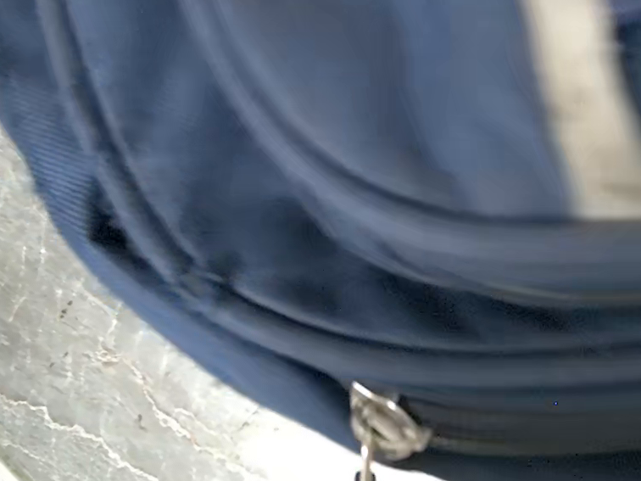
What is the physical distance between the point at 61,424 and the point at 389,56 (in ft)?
0.741

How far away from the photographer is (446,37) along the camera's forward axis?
8.2 cm

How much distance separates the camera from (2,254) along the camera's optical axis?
25.9 cm

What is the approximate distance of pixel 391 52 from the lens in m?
0.084

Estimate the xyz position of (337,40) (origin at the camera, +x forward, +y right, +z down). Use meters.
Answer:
(0.086, 0.003, -0.028)

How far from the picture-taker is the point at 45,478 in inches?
9.95

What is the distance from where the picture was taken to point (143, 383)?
235mm

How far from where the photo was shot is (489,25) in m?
0.080

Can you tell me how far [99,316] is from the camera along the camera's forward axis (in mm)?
242

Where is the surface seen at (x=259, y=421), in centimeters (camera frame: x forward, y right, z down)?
(21.7, -2.2, 6.4)

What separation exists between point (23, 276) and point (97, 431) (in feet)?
0.229

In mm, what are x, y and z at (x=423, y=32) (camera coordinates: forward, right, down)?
(83, 15, -29)

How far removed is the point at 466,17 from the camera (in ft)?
0.268

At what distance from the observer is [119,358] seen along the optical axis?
0.238m
